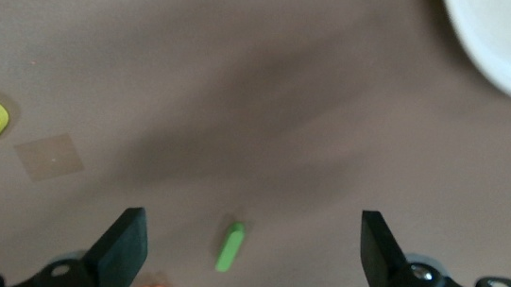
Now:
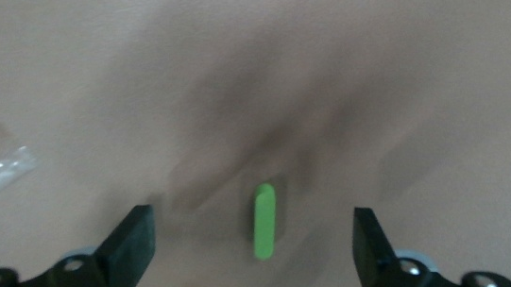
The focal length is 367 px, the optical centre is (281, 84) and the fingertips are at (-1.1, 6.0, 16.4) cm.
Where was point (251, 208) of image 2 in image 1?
[223, 238]
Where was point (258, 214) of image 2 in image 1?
[228, 243]
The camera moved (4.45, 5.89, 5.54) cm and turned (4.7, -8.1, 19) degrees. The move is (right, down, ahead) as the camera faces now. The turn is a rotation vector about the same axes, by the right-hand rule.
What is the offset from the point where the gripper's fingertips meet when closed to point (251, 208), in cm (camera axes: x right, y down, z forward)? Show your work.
Match in image 1: (223, 238)
Lens distortion: small
With the camera's turn undone = (223, 238) rotated by (-4.7, 8.1, -19) degrees = (333, 276)
Disparity in x = 333 - 251 = 82 px
Pixels from centre = 333 - 281 = 52 px
Depth = (focal length * move right - pixels from centre * move ahead) / disparity = (367 * 4.45 - 52 * 5.54) / 82 = (1633.15 - 288.08) / 82 = 1345.07 / 82 = 16.4 cm
Right of the camera = (x - centre x) * depth / focal length = (251 - 281) * 16.4 / 367 = -1.3 cm
Down from the camera = (y - centre y) * depth / focal length = (208 - 84) * 16.4 / 367 = 5.5 cm
From the fingertips = (right, down, depth) - fingertips = (-1.3, 5.5, 16.4) - (-1.1, 6.0, 16.4) = (-0.2, -0.5, 0.0) cm
Would closing now pinch that exact spot? yes
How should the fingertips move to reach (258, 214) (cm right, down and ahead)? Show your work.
Match in image 1: (228, 243)
Lens distortion: small
With the camera's turn undone = (228, 243) rotated by (-4.7, 8.1, -19) degrees = (340, 280)
Disparity in x = 340 - 258 = 82 px
Pixels from centre = 340 - 281 = 59 px
Depth = (focal length * move right - pixels from centre * move ahead) / disparity = (367 * 4.45 - 59 * 5.54) / 82 = (1633.15 - 326.86) / 82 = 1306.29 / 82 = 15.9 cm
Right of the camera = (x - centre x) * depth / focal length = (258 - 281) * 15.9 / 367 = -1.0 cm
Down from the camera = (y - centre y) * depth / focal length = (214 - 84) * 15.9 / 367 = 5.6 cm
From the fingertips = (right, down, depth) - fingertips = (-1.0, 5.6, 15.9) - (-1.1, 6.0, 16.4) = (0.1, -0.4, -0.5) cm
Would closing now pinch that exact spot? yes
